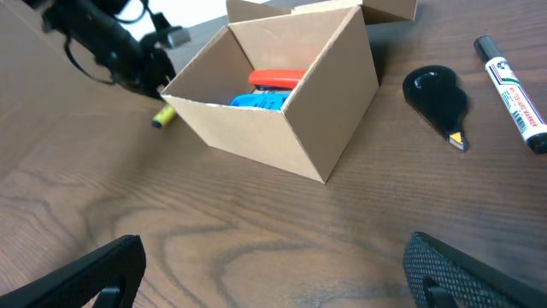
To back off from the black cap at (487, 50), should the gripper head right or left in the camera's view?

Left.

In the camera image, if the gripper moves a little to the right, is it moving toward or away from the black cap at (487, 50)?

Toward.

